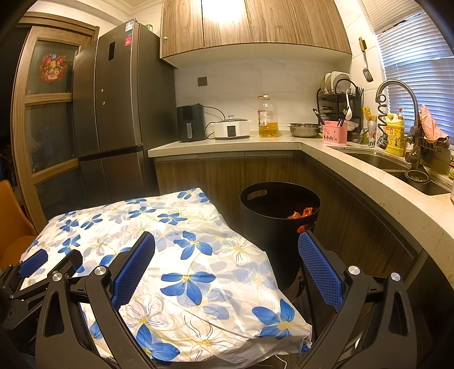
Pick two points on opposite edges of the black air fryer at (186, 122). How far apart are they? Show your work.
Physical span ≈ 21.9 cm
Endpoints: (177, 123), (204, 122)
Span in the image = √((204 - 177)² + (123 - 122)²) = 27 px
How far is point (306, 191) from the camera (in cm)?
50.2
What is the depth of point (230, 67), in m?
1.340
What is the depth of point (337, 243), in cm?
51.0
